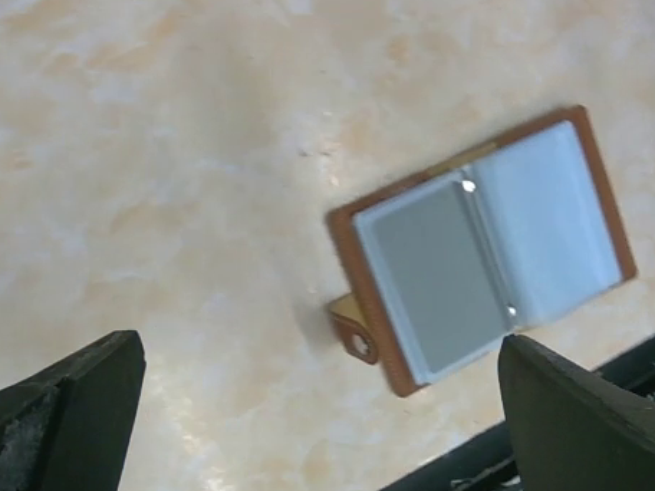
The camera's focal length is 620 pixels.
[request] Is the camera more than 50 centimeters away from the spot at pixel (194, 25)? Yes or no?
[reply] no
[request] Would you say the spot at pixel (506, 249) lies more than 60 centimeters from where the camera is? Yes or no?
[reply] no
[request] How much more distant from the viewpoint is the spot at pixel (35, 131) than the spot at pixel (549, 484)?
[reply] about 14.7 centimeters
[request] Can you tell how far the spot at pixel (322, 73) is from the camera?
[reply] about 30.4 centimeters
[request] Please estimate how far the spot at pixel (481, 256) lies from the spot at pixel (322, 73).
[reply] about 12.3 centimeters
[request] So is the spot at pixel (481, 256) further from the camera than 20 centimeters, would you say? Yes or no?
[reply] yes
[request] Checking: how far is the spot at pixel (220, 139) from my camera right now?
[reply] about 28.9 centimeters
